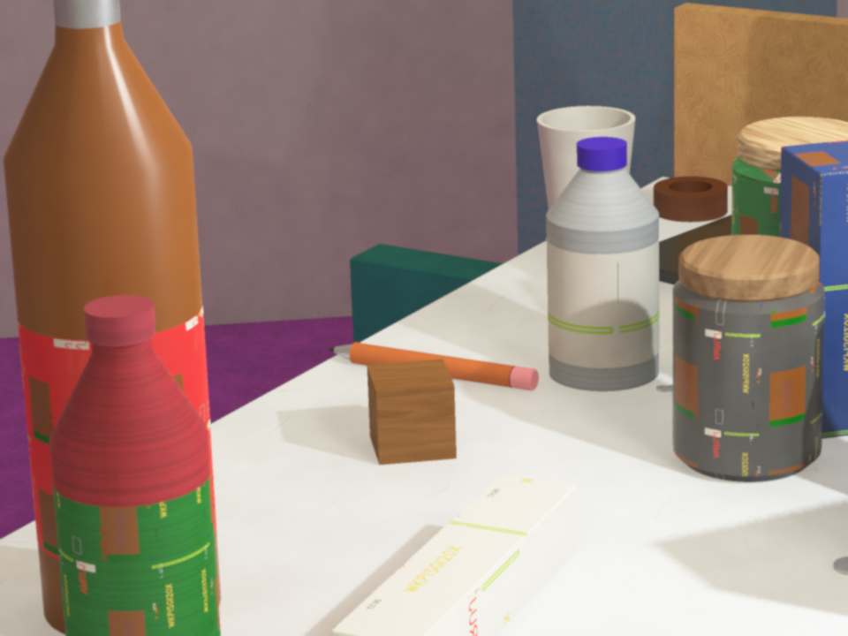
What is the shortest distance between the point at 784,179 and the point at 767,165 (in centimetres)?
3.7

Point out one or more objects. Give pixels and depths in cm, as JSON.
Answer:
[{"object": "block", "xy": [412, 412], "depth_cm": 142.2}]

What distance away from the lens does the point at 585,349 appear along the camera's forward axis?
4.988 ft

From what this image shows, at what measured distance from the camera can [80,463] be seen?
1088mm

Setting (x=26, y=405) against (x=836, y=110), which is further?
(x=836, y=110)

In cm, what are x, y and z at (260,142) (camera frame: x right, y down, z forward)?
(-26.9, -28.8, 419.0)

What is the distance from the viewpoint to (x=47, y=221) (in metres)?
1.164

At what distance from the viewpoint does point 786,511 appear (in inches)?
53.22

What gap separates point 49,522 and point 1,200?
3.014 metres

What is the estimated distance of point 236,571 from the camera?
1303 millimetres

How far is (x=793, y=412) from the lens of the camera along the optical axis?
1.376 meters

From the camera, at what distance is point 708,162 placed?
198.0 centimetres

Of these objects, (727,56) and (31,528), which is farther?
(727,56)

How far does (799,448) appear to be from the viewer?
4.547ft

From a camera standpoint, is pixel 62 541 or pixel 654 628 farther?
pixel 654 628

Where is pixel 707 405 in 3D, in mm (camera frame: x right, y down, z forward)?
(153, 47, 1378)

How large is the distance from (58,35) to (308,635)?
310mm

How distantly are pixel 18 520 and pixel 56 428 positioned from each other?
2.470 meters
